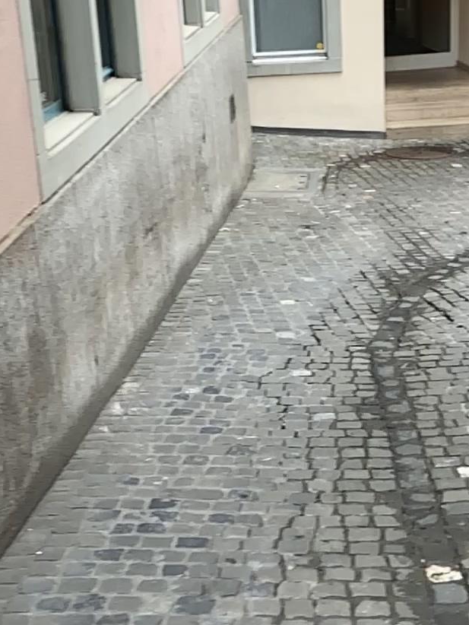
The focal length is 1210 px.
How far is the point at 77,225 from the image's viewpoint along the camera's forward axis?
4875 mm

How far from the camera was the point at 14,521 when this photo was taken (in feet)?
13.2

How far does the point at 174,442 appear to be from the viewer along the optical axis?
4.76 meters

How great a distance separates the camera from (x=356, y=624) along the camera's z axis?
3.31m

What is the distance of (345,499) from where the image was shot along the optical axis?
4.16 metres

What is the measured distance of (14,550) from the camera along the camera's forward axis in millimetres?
3828
